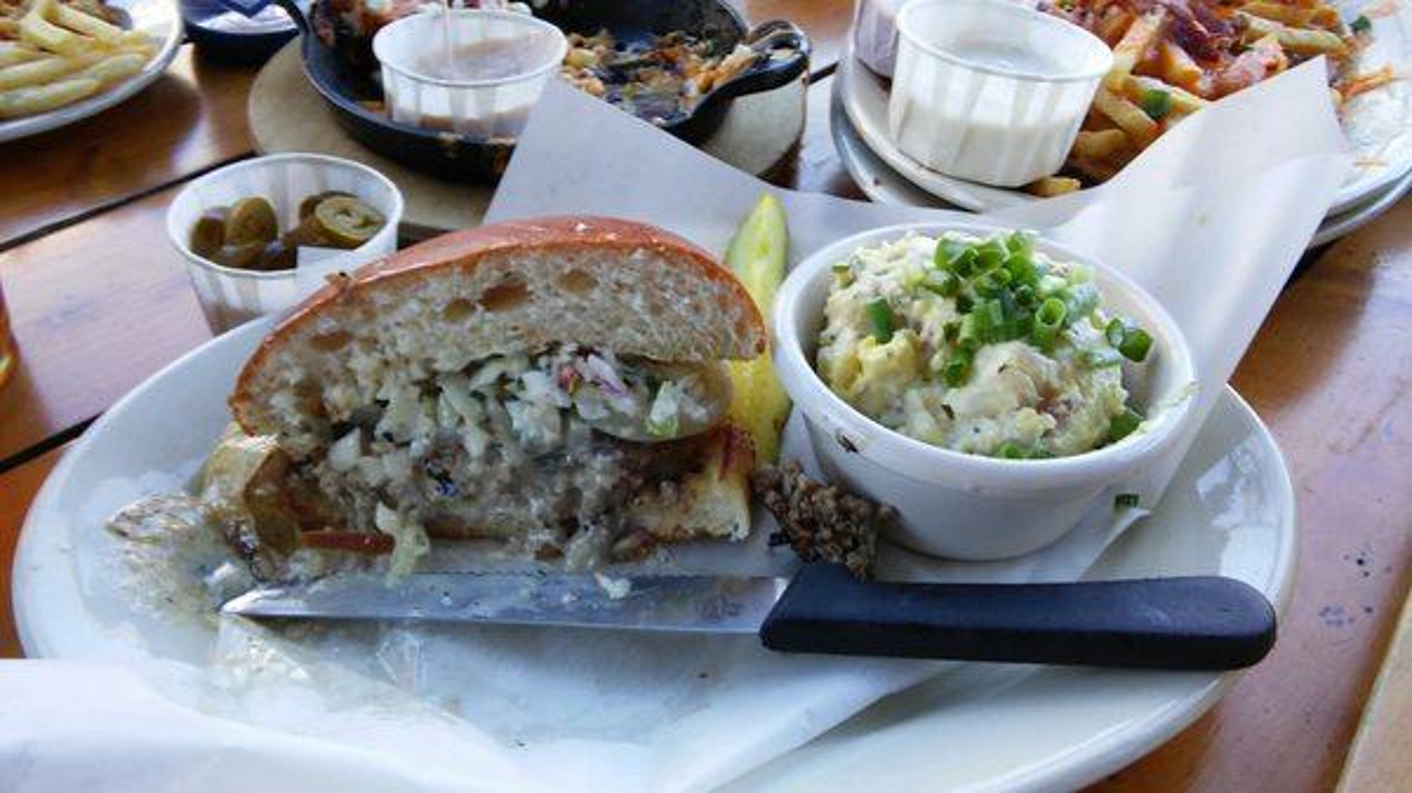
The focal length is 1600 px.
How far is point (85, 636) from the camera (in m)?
0.32
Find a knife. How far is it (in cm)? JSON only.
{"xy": [836, 612], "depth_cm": 33.0}
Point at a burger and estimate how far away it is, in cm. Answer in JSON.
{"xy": [500, 401], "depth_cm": 37.3}
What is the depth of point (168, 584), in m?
0.34
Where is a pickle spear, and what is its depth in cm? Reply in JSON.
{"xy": [761, 283], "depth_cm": 41.1}
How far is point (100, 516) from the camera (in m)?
0.34
